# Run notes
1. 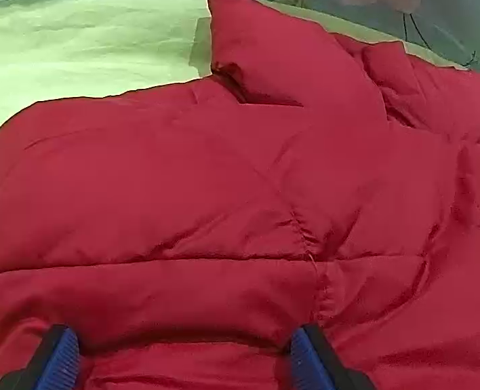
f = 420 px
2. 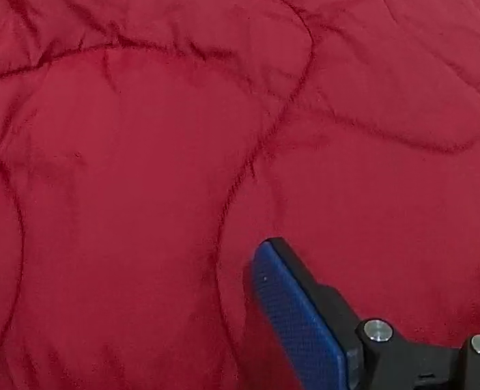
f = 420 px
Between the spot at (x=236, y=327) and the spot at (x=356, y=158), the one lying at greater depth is the spot at (x=356, y=158).
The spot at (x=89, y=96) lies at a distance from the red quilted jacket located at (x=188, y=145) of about 4.0 cm.
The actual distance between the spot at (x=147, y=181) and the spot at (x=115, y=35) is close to 7.4 cm.
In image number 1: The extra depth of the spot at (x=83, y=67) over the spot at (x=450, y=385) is 16.2 cm.
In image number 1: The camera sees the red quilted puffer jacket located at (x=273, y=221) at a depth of 12.9 cm.
